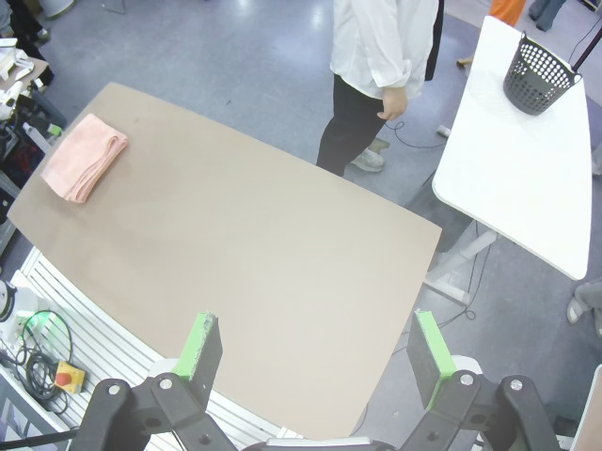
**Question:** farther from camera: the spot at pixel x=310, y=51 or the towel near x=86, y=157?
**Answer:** The spot at pixel x=310, y=51

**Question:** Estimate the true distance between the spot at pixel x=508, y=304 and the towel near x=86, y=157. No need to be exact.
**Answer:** Around 2.07m

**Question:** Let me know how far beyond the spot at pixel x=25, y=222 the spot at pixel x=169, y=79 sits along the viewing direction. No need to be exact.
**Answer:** Around 1.36m

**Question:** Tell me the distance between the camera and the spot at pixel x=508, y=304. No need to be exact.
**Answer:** Around 1.63m

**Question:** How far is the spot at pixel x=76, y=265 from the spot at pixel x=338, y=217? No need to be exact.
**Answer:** Around 0.70m

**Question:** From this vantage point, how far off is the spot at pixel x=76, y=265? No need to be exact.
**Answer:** Around 0.76m

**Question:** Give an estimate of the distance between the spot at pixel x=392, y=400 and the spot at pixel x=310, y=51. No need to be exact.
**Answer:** Around 2.35m

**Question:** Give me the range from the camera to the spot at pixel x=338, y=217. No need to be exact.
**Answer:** Around 0.83m

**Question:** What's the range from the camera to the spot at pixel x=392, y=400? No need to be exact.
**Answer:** Around 1.49m

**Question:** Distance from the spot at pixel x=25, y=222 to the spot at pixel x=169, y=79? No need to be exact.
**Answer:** Around 1.74m

